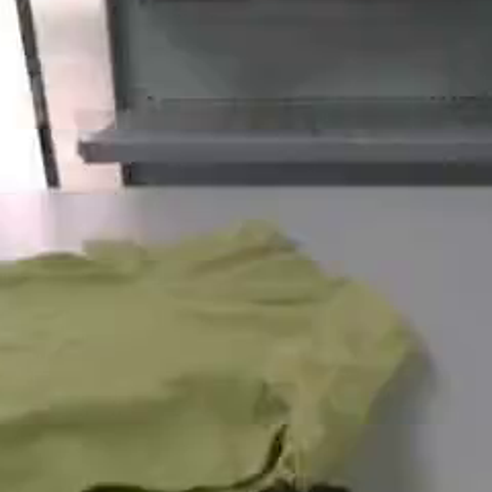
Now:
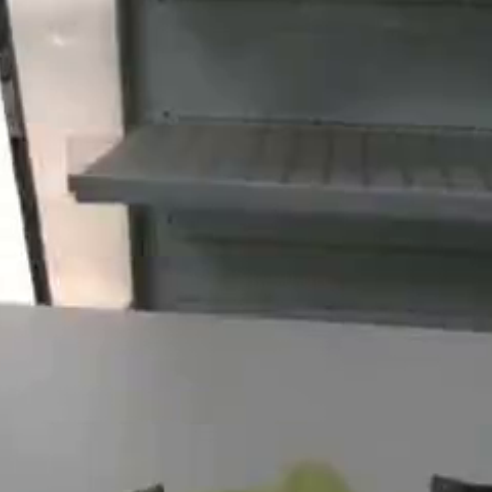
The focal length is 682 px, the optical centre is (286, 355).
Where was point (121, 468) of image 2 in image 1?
[150, 236]
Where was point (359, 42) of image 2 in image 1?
[307, 30]
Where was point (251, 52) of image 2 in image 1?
[219, 42]
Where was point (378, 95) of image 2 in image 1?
[325, 73]
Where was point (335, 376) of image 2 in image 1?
[269, 204]
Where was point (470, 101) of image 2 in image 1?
[400, 75]
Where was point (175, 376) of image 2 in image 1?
[175, 208]
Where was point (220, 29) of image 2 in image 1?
[193, 25]
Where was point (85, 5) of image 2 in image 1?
[78, 11]
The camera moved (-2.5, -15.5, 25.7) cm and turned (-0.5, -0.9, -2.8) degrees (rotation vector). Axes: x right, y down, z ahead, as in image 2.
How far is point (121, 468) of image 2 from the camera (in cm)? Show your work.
Same point in image 1: (150, 236)
Lens distortion: small
Without the rotation = (150, 236) rotated by (0.5, 0.9, 2.8) degrees = (167, 224)
Disparity in y = 224 - 468 = -244 px
Pixels from centre = 224 - 355 = -131 px
Depth = (focal length × move down - pixels from centre × move ahead) / disparity = (682 × (-15.5) - (-131) × 25.7) / (-244) = (-10571 - (-3366.7)) / (-244) = -7204.3 / (-244) = 29.5 cm
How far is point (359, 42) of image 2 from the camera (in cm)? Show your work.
Same point in image 1: (307, 30)
Lens distortion: small
Without the rotation = (307, 30) rotated by (0.5, 0.9, 2.8) degrees = (334, 24)
Disparity in x = 334 - 359 = -25 px
Pixels from centre = 334 - 286 = 48 px
Depth = (focal length × move right - pixels from centre × move ahead) / disparity = (682 × (-2.5) - 48 × 25.7) / (-25) = (-1705 - 1233.6) / (-25) = -2938.6 / (-25) = 117.5 cm
